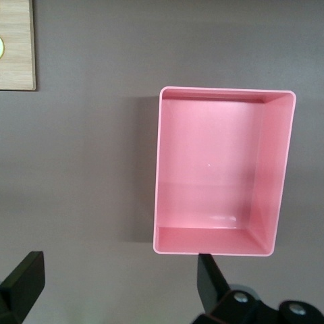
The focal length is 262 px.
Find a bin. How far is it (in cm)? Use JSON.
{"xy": [219, 169], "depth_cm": 58.4}
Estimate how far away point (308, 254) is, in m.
0.624
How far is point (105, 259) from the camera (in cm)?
63.0
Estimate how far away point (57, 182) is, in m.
0.593
